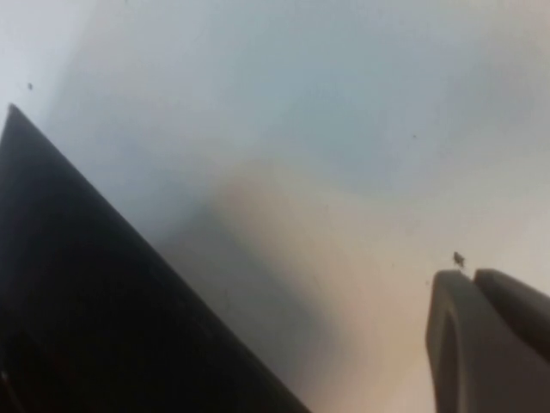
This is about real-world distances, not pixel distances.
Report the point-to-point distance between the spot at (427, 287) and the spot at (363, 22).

About 11.2 centimeters

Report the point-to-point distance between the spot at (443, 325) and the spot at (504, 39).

About 13.5 centimeters

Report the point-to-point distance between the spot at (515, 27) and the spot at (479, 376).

About 15.9 centimeters

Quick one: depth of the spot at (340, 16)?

About 22.3 centimeters

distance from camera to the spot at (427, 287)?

About 20.3 centimeters

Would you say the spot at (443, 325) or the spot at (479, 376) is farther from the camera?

The spot at (443, 325)

